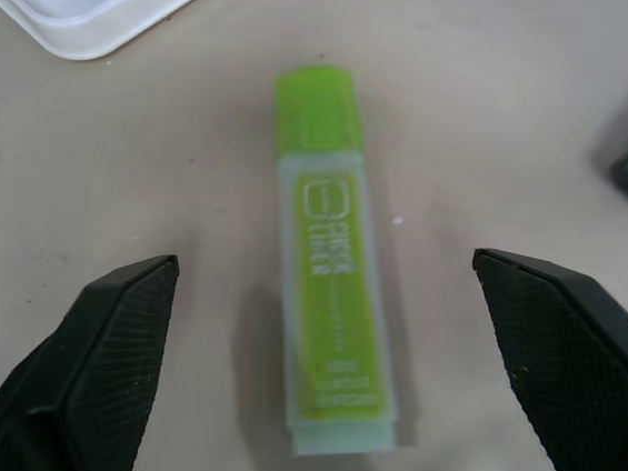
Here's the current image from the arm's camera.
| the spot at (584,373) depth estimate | 6.7 cm |
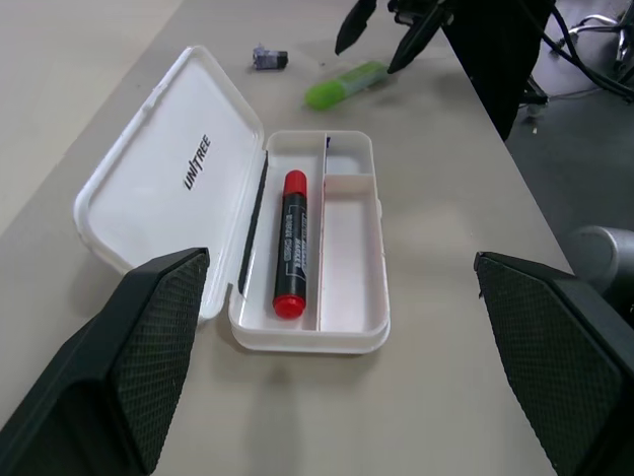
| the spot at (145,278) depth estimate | 7.4 cm |
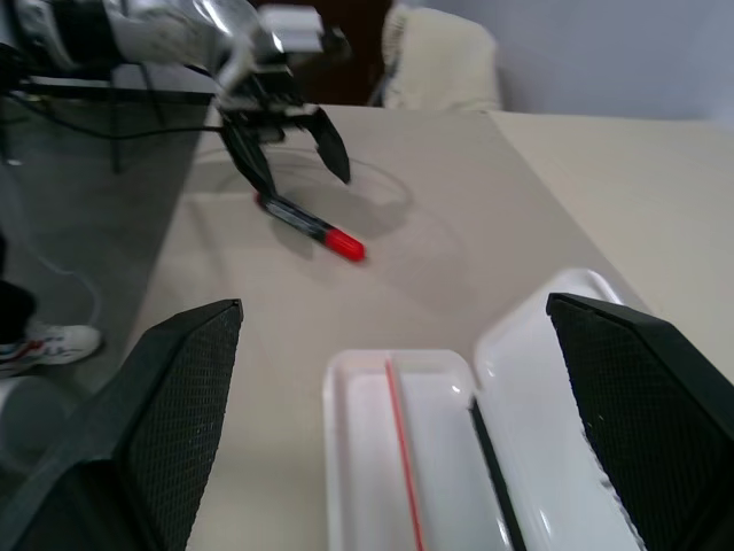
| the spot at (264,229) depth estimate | 39.8 cm |
